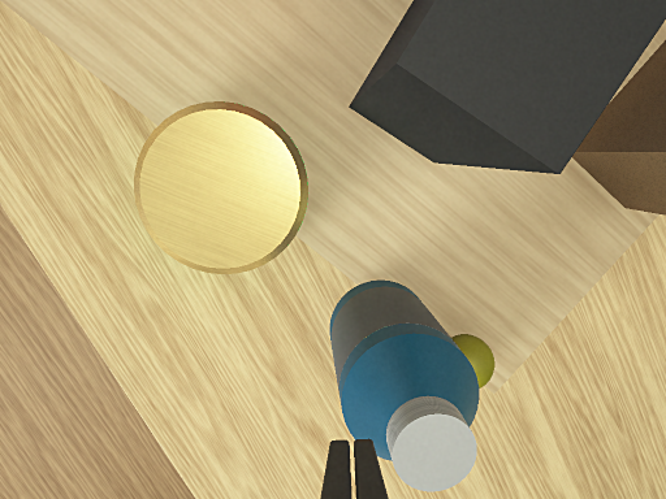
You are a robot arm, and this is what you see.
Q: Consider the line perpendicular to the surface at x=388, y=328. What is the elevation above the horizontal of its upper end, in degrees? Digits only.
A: 0
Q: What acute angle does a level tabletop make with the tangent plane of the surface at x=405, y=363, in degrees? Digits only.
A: 57
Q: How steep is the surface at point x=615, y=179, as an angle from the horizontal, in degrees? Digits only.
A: 90
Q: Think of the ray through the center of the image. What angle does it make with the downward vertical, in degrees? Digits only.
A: 12
